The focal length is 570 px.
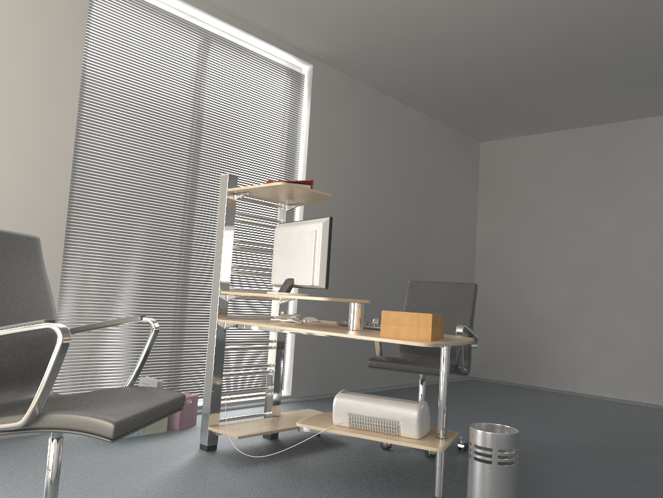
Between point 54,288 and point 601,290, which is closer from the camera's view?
point 54,288

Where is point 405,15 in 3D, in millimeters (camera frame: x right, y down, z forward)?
(546, -1719, 4229)

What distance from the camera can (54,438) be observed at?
174cm

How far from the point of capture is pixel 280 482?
2.74m

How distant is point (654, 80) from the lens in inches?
201

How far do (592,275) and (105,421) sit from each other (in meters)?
5.91

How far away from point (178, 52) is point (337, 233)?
208cm

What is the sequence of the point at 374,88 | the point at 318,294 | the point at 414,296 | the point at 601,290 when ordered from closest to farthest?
the point at 414,296 → the point at 318,294 → the point at 374,88 → the point at 601,290

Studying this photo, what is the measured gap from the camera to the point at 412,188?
20.4ft

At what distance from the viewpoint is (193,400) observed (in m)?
3.78

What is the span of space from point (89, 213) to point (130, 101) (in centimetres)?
82

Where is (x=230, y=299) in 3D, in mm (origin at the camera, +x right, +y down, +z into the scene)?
(-577, 286, 3271)

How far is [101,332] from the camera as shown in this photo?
3.69 metres

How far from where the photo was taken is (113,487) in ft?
8.28

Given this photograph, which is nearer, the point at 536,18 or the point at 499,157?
the point at 536,18

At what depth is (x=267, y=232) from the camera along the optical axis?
187 inches

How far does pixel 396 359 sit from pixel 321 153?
2.33 m

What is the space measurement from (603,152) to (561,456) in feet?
13.0

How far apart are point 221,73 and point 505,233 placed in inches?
162

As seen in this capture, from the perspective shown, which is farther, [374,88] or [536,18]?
[374,88]

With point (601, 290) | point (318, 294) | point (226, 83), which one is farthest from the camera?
point (601, 290)

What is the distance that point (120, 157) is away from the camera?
12.5 ft

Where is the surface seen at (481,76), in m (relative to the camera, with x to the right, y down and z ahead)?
(1.37, -1.58, 5.25)
